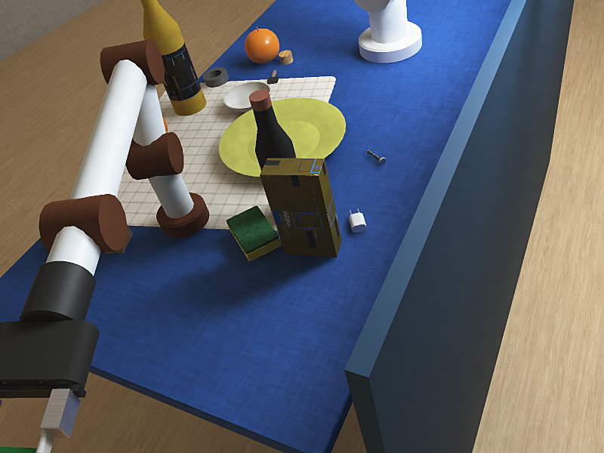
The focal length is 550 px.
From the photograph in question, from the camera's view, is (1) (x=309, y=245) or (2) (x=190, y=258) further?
(2) (x=190, y=258)

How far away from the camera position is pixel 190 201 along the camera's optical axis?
0.948 metres

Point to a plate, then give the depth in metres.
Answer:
[300, 123], 1.128 metres

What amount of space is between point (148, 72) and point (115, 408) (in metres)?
1.192

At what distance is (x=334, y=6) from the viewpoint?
4.929 feet

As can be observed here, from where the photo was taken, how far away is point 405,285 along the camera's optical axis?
46.5 centimetres

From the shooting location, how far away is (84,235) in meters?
0.611

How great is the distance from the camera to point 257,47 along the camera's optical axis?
1295mm

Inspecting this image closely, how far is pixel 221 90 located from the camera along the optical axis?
51.02 inches

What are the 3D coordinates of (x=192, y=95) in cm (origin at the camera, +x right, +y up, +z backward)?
(-24.1, 29.0, -121.8)

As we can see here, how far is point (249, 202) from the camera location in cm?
99.1

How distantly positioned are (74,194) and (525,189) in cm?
104.5

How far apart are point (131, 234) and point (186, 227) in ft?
0.405

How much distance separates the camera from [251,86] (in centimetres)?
124.7

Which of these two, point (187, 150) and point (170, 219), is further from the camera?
point (187, 150)

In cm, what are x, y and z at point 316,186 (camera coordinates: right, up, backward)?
(2.0, 5.6, -75.8)

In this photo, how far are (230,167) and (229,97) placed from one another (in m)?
0.265

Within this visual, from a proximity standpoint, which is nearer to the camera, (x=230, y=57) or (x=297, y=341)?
(x=297, y=341)

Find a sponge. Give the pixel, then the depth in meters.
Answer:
(254, 233), 0.895 meters

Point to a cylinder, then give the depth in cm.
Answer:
(285, 57), 131.4 cm
